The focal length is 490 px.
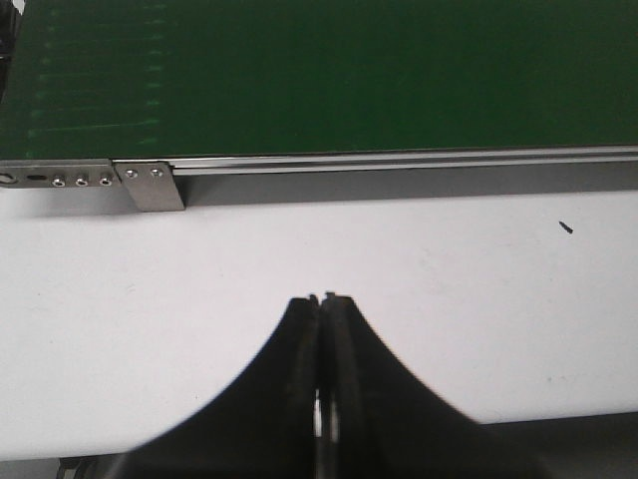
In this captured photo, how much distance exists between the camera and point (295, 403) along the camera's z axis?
0.070 m

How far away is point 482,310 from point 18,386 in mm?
317

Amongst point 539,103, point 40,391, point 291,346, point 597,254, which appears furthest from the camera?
point 597,254

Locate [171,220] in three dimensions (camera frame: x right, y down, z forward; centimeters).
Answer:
(-11.2, 0.2, 37.2)

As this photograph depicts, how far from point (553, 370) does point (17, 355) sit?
362mm

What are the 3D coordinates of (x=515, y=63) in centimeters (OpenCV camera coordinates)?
(14.9, -11.7, 37.4)

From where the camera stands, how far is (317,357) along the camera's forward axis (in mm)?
100

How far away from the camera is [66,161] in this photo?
30.9 centimetres

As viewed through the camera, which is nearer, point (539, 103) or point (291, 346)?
point (291, 346)

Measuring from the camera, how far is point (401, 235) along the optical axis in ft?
1.248

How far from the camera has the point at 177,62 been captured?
352 mm

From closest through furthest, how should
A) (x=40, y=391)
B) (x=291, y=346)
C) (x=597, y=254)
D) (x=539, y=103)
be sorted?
(x=291, y=346) → (x=40, y=391) → (x=539, y=103) → (x=597, y=254)

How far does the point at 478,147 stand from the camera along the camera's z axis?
1.106 ft

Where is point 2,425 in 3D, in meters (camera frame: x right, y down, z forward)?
(-0.197, 0.129, 0.305)

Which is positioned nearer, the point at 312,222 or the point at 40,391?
the point at 40,391

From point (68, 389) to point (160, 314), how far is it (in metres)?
0.071

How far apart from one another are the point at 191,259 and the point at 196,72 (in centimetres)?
13.5

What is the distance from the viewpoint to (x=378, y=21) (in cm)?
38.1

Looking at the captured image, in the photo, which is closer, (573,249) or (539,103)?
(539,103)

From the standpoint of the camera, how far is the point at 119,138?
0.321 m

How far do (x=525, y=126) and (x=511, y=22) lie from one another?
100 mm

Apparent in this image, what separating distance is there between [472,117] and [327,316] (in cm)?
27.9

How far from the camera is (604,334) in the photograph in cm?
35.6
